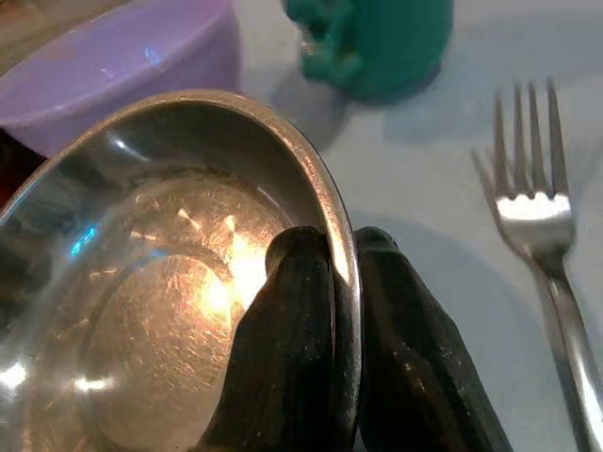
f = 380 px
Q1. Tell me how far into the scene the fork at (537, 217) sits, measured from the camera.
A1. around 125 millimeters

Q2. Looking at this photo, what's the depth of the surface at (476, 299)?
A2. around 119 millimeters

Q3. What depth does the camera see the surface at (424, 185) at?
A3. around 155 millimeters

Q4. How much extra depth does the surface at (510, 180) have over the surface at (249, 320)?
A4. around 75 millimeters

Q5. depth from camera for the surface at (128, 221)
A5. around 160 millimeters

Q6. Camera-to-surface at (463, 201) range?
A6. around 145 millimeters

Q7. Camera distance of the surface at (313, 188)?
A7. around 86 millimeters

